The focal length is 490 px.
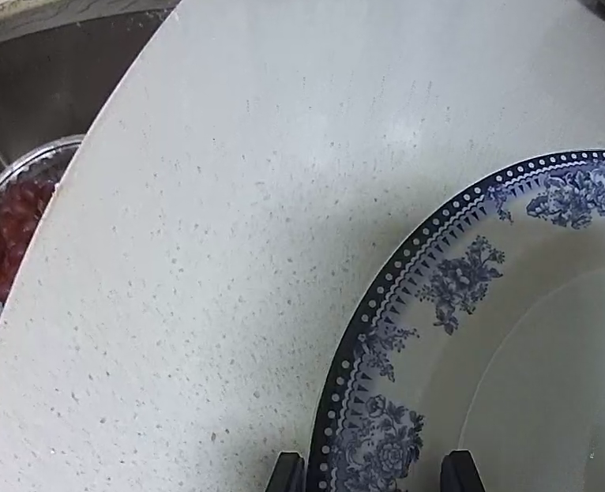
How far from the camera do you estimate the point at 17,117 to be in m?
0.448

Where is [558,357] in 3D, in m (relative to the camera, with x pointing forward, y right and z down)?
(0.130, 0.078, 0.032)

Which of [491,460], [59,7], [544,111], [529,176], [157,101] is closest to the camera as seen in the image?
[491,460]

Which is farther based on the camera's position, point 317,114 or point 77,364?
point 317,114

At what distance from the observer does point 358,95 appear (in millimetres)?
221

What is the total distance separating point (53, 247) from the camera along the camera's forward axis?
19.6 cm

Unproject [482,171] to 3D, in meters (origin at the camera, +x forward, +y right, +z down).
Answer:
(0.190, 0.073, -0.033)

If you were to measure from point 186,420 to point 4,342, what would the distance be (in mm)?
94

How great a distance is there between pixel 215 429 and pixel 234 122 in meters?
0.136

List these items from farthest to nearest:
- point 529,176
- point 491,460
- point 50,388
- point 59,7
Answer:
point 59,7, point 50,388, point 529,176, point 491,460

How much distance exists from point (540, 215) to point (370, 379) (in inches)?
2.93

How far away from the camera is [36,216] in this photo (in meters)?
0.376

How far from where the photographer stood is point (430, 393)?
0.393ft

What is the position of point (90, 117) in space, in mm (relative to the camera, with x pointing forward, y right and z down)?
(439, -210, -134)

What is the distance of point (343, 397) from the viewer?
11.5cm

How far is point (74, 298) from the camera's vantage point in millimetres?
180

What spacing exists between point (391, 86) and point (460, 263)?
0.395 ft

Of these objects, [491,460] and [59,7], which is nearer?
[491,460]

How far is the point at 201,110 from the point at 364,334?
15.2 centimetres

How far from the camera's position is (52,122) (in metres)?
0.450

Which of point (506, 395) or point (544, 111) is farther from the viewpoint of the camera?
point (544, 111)

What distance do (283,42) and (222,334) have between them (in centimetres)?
16.8

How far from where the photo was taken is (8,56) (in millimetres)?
377
